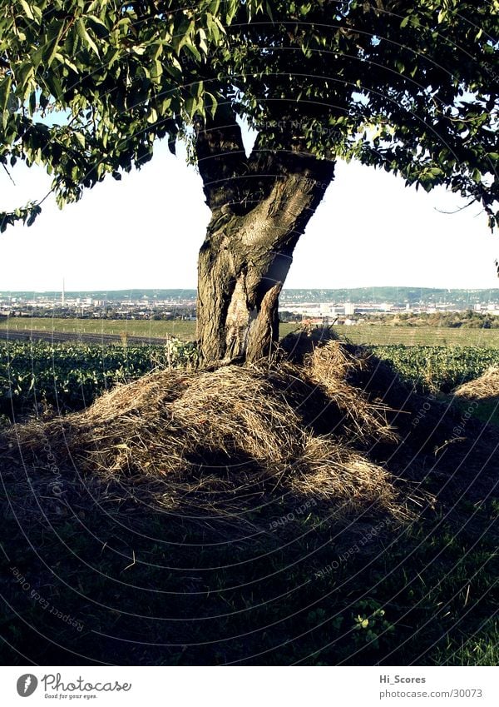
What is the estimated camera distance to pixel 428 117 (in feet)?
23.2

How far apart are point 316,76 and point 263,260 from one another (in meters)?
2.12

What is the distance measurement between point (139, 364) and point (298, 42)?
310 inches

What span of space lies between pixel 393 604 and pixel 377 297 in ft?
20.0

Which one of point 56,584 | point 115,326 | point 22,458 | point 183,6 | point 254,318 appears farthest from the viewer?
point 115,326

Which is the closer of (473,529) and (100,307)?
(473,529)

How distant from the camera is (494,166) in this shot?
6805 mm

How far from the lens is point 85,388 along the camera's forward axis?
35.0ft

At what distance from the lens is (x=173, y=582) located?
15.2ft

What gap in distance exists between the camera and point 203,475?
6219 millimetres

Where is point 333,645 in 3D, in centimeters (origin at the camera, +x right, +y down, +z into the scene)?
(56, 192, 411)

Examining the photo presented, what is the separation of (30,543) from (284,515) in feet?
7.31

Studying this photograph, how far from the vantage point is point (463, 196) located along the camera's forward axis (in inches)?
308

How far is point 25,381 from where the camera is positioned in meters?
10.5

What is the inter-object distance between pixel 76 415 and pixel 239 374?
198 cm

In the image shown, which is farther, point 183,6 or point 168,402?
point 168,402

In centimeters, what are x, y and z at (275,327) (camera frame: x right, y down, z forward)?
(33, -32, 786)

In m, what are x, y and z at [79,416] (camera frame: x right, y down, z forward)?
(-1.97, 0.73, 7.25)

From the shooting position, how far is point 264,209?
7.52m

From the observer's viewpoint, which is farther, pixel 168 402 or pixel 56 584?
pixel 168 402

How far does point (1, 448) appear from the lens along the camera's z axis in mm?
6707

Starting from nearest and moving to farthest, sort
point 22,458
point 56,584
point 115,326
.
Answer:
1. point 56,584
2. point 22,458
3. point 115,326

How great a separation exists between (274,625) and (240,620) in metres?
0.23
